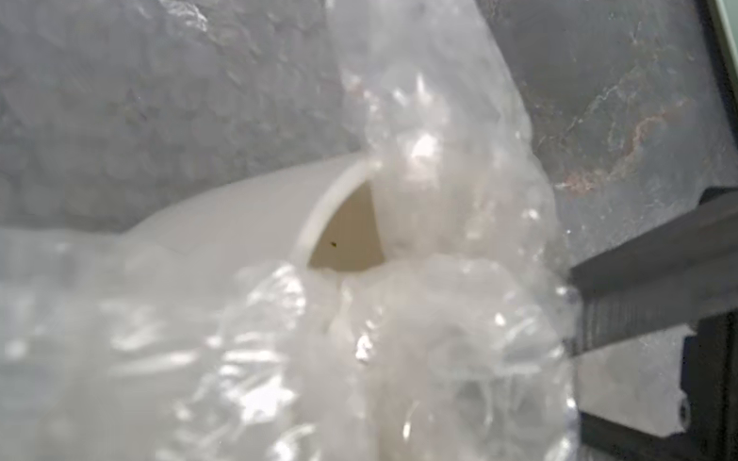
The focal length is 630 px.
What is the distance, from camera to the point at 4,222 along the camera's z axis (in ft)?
0.50

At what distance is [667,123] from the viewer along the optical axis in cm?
40.5

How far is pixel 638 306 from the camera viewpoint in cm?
10.7

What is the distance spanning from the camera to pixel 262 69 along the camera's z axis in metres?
0.21

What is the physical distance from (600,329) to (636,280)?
10mm

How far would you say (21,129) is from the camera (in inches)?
6.27

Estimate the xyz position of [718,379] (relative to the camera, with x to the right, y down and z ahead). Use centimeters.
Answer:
(6.6, 2.6, 11.2)

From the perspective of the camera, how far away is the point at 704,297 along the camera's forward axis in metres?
0.10

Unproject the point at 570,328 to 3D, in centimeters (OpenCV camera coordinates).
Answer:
(3.6, 1.7, 10.9)

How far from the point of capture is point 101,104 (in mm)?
173

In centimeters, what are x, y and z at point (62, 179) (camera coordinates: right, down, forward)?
(-7.4, -1.1, 16.3)

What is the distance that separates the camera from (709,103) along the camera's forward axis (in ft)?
1.50

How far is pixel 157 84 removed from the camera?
0.602 ft
